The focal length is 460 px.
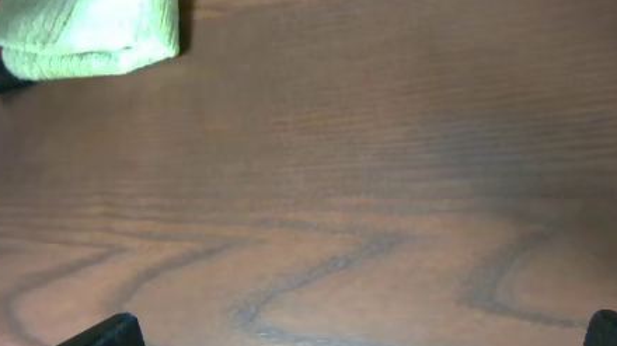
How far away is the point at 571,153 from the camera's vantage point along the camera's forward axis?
240 mm

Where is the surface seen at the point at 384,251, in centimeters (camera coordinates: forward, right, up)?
(26.1, 4.5, -4.6)

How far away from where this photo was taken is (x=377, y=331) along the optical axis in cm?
24.9

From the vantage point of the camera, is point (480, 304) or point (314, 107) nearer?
point (480, 304)

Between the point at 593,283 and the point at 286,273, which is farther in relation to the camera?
the point at 286,273

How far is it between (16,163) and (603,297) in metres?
0.424

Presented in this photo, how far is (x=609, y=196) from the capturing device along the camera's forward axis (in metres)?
0.226

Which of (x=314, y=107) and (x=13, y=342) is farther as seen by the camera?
(x=13, y=342)

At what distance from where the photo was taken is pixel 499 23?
27.8 cm

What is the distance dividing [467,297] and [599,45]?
0.168m

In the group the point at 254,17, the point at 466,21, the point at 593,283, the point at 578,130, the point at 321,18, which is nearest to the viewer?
the point at 593,283

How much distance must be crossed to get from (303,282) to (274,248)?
29mm

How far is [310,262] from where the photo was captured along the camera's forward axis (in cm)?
27.5

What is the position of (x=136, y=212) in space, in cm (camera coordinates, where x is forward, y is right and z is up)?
(33.2, -11.9, -2.8)

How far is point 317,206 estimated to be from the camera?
28.5 cm

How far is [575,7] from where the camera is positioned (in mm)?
263

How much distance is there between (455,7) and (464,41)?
0.027 metres

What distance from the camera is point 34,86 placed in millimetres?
408

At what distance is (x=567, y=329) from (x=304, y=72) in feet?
0.737

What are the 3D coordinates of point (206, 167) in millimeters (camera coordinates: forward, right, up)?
(322, -68, 4)

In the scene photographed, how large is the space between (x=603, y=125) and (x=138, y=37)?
0.316 metres

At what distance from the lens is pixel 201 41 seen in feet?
1.178

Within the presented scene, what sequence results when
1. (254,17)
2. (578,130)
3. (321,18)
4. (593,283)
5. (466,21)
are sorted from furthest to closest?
1. (254,17)
2. (321,18)
3. (466,21)
4. (578,130)
5. (593,283)
